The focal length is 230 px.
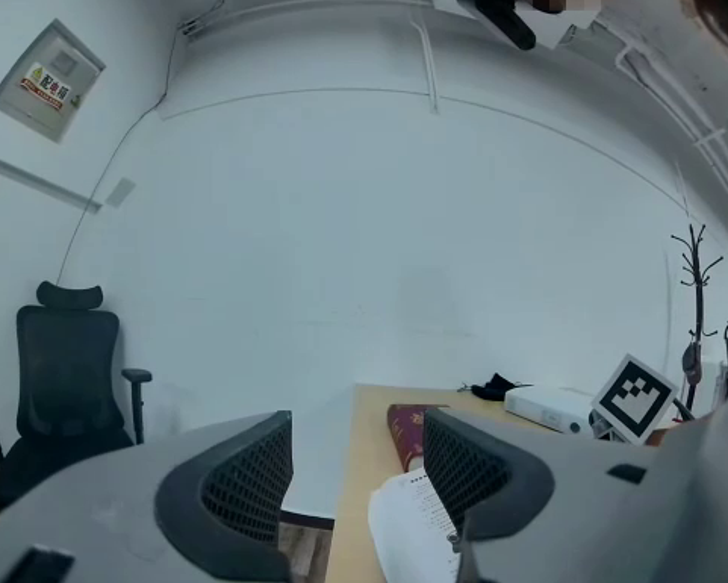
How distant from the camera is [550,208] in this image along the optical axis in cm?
89.1

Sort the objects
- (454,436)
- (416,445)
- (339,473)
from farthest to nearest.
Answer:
(339,473)
(416,445)
(454,436)

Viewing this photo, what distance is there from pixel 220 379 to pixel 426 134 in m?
1.391

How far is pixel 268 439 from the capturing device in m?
0.067

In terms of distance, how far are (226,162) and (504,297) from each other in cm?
136.6

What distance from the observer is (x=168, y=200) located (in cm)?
88.0

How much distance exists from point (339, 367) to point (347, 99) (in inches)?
48.30

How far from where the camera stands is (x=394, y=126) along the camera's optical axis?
917 millimetres

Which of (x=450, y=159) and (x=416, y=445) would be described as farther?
(x=450, y=159)

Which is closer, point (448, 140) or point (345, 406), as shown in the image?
point (345, 406)

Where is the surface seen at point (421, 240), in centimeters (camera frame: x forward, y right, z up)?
(86.6, 22.3, 20.0)

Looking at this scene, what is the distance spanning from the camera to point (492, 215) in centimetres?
88.1

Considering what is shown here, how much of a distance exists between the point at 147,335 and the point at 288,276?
0.773m

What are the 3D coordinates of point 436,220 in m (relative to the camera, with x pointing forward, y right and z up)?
(0.875, 0.289, 0.284)

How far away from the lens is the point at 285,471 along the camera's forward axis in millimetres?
77

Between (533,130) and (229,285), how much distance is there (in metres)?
1.687

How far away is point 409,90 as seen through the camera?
94.0 centimetres

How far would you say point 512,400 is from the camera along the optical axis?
57.4 cm

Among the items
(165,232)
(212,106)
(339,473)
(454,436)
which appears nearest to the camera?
(454,436)

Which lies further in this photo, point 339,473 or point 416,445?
point 339,473

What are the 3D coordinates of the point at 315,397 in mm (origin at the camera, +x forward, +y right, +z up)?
(804, -182, -402)

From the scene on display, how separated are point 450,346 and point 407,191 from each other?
24.87 inches

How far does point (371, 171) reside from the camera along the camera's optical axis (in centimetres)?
89.2
